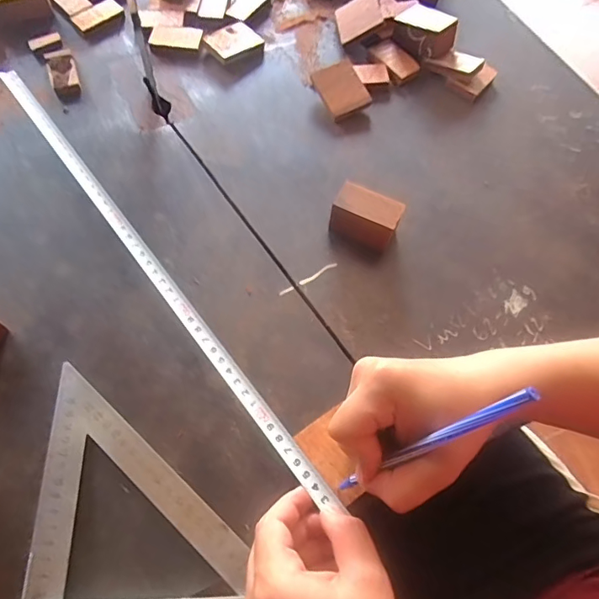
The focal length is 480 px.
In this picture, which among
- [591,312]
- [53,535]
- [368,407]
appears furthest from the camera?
[591,312]

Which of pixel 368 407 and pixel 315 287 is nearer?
pixel 368 407

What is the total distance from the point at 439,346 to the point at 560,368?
10.2 cm

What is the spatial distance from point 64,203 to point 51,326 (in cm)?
12.4

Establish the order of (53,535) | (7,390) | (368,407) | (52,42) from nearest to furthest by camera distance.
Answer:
1. (368,407)
2. (53,535)
3. (7,390)
4. (52,42)

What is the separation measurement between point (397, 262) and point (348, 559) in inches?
9.97

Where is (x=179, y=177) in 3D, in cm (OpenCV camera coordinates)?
(-11.5, -11.4, 46.5)

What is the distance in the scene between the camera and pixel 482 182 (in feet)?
1.558

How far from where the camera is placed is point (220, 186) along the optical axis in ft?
1.513

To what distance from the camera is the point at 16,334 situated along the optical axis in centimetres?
37.8

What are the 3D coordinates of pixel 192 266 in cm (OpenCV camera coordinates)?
(-9.3, -2.8, 41.7)

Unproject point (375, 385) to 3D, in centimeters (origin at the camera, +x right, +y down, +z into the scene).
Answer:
(4.3, 4.9, 27.3)

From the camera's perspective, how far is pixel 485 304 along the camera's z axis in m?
0.419

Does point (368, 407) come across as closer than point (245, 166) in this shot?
Yes

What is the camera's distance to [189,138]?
48.9 centimetres

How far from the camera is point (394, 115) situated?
0.516 m

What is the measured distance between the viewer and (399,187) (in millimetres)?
472

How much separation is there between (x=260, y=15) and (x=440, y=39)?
0.205m

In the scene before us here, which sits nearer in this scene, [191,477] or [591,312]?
[191,477]

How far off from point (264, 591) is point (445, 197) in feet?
1.212

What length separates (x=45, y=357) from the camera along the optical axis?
371mm

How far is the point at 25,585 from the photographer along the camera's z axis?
28.4cm

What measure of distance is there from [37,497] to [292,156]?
368mm
